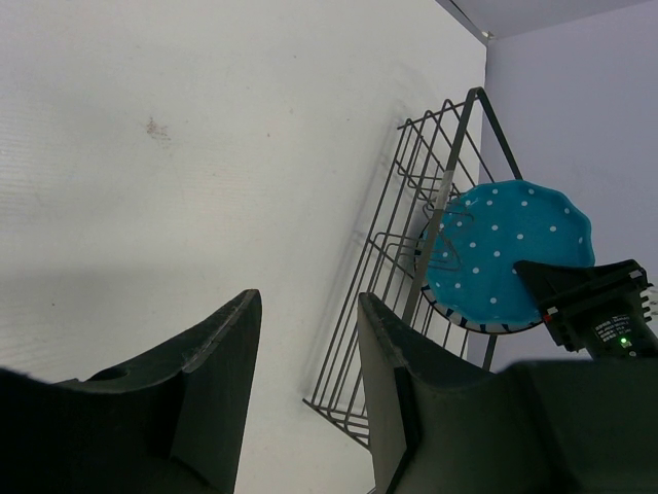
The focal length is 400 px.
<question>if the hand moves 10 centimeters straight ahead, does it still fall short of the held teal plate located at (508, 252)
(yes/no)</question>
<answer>Yes.</answer>
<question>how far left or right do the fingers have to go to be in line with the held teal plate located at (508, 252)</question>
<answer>Something like 0.233 meters right.</answer>
